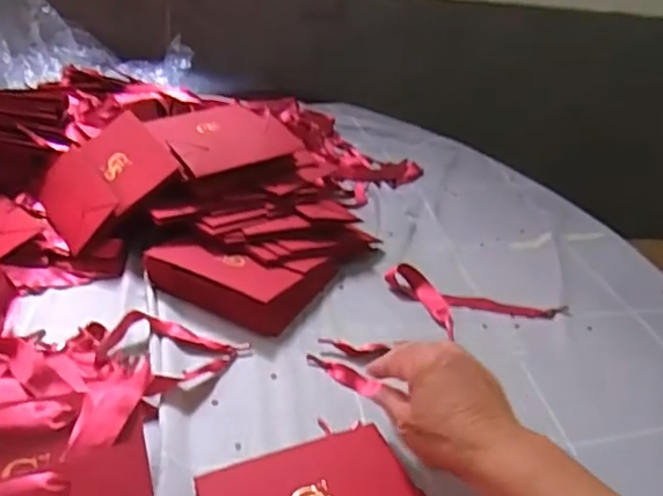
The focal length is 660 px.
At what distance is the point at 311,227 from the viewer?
2.293 ft

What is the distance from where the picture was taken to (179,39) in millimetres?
1271

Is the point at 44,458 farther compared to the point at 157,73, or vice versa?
the point at 157,73

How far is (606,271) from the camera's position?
0.805 m

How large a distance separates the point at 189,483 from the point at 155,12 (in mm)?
1045

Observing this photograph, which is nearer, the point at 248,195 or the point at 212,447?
the point at 212,447

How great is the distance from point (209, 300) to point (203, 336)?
0.053m

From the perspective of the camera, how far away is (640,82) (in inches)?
54.40

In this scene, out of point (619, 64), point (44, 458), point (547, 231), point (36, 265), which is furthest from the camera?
point (619, 64)

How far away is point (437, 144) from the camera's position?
1.116 meters

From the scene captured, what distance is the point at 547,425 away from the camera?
557 millimetres

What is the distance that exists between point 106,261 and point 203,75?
0.654 m

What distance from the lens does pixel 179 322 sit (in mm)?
604

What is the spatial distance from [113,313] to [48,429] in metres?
0.217

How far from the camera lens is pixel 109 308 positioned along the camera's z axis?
0.613 metres

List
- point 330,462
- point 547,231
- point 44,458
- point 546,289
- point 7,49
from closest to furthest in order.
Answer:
point 44,458 → point 330,462 → point 546,289 → point 547,231 → point 7,49

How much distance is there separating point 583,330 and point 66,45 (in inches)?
38.97

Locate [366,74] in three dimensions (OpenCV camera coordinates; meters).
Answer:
(0.079, -0.389, 1.502)

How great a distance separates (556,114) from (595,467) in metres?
1.080

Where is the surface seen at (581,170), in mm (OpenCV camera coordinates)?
(558, -172, 1496)

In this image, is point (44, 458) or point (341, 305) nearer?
point (44, 458)

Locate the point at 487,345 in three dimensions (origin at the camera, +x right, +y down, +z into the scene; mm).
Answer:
(152, 95, 645)

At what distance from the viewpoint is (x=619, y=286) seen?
2.562 feet
